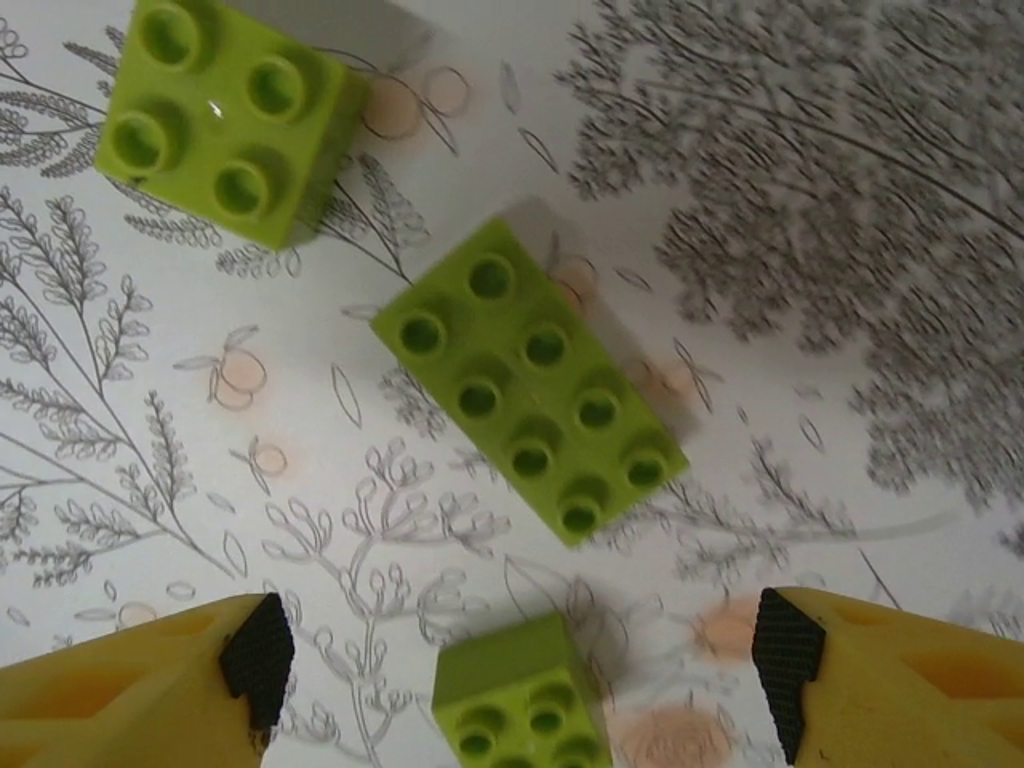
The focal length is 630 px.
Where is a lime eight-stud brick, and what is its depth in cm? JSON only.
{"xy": [528, 384], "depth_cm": 12.0}
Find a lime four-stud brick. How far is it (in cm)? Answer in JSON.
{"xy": [224, 120], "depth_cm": 9.6}
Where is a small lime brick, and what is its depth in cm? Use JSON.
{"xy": [520, 696], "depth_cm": 13.2}
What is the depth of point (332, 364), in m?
0.129
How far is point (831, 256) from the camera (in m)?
0.124
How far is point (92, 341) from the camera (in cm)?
12.6
